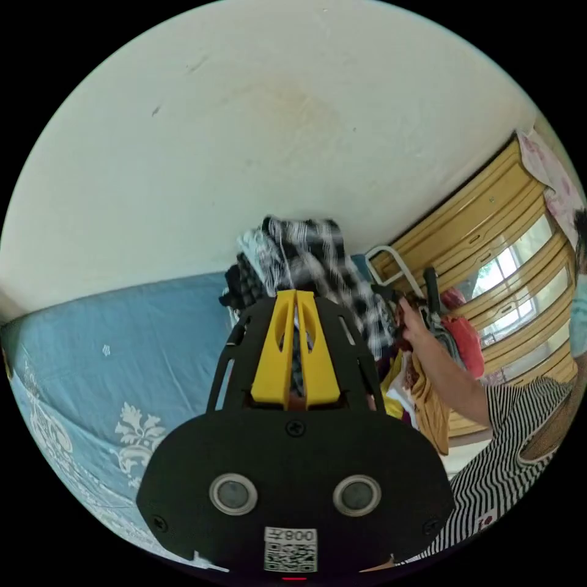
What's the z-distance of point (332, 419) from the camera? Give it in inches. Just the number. 1.9
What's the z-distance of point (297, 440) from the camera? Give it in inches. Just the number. 1.7
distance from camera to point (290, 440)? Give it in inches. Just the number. 1.7
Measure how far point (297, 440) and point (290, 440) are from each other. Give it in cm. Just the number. 0.2
